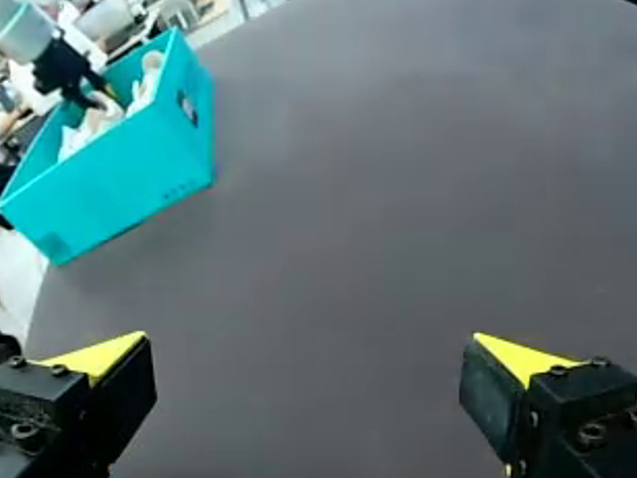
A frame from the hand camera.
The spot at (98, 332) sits 46.0 centimeters from the camera.
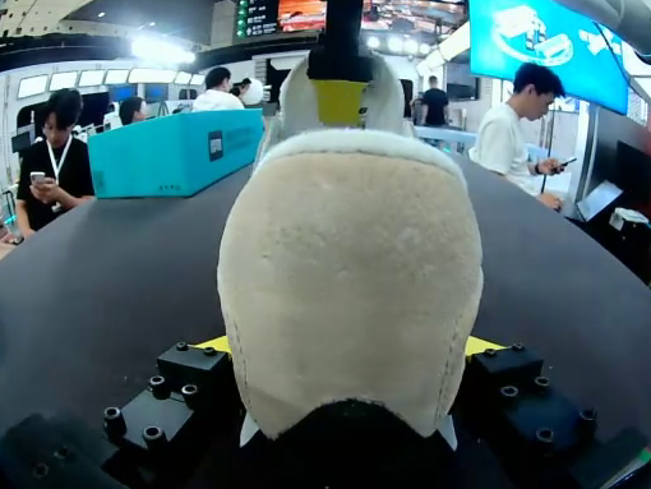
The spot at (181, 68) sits 471.0 centimeters from the camera.
